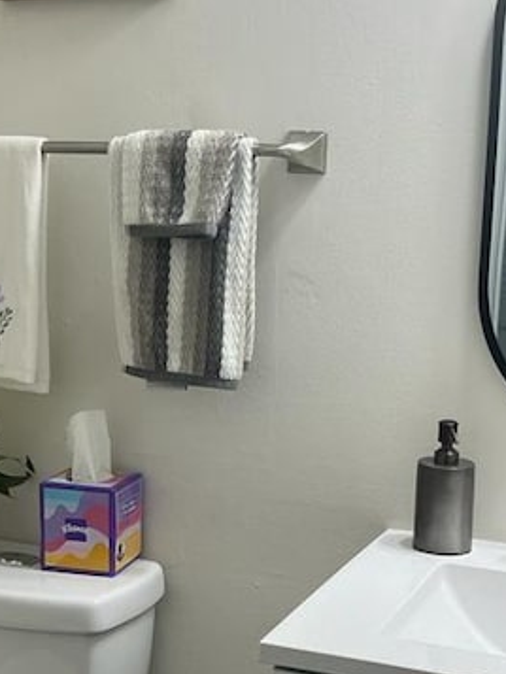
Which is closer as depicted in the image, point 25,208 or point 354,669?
point 354,669

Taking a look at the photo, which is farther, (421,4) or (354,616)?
(421,4)

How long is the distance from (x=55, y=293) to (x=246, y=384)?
344 millimetres

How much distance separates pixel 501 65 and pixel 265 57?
1.07 ft

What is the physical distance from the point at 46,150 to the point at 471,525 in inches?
31.2

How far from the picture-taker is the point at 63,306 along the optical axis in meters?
1.82

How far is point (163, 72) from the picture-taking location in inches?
67.8

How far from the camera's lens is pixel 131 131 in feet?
5.75

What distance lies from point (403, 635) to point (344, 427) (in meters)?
0.38

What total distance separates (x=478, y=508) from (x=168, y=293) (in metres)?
0.51

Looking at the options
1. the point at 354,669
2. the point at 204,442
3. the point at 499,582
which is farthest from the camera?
the point at 204,442

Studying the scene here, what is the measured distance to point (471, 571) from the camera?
1.49m

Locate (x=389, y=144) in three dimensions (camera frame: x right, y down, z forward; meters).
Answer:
(0.18, -0.25, 1.60)

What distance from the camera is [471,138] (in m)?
1.56

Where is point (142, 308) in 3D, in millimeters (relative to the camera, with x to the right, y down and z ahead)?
(-151, -37, 1624)

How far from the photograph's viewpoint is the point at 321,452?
167cm

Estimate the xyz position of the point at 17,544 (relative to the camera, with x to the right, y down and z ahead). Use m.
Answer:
(-0.37, 0.33, 1.84)

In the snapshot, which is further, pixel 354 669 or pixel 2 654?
pixel 2 654

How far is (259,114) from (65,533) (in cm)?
66

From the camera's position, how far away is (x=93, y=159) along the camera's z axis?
69.9 inches

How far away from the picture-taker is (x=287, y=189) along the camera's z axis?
5.42 ft

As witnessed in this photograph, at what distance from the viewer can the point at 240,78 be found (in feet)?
5.50

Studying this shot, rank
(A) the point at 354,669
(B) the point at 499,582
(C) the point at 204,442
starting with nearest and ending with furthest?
(A) the point at 354,669, (B) the point at 499,582, (C) the point at 204,442
